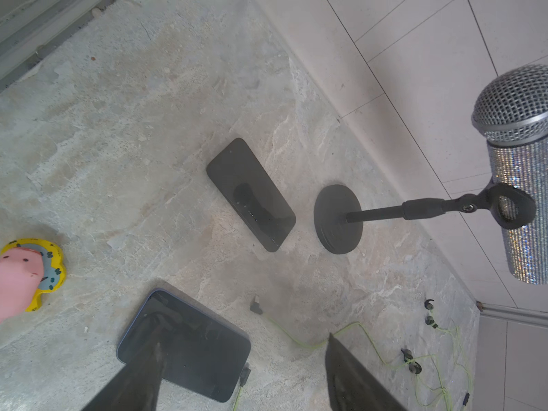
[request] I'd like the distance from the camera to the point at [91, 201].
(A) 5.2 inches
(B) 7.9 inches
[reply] B
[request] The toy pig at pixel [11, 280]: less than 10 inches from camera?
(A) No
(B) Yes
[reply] B
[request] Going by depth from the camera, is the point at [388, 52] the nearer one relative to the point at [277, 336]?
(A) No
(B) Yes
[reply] A
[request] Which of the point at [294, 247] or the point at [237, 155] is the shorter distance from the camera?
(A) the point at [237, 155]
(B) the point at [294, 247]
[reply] A
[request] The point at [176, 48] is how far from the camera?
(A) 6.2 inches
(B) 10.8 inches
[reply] B
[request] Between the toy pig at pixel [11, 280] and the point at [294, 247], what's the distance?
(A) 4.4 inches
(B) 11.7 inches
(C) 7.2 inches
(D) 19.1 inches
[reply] B
